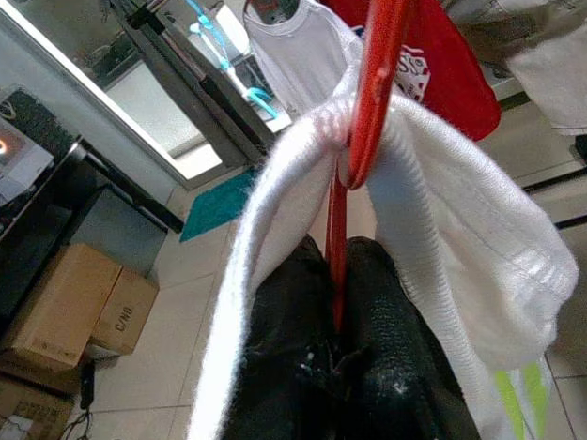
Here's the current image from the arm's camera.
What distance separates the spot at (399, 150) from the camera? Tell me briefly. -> About 7.0 centimeters.
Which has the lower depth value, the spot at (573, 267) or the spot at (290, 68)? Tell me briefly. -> Should be the spot at (573, 267).
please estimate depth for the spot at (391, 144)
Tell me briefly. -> I'd say 6.9 centimeters.
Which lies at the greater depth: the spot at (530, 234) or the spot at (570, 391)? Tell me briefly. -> Looks like the spot at (570, 391).
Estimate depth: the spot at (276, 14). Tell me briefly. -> Looks like 65.0 centimeters.
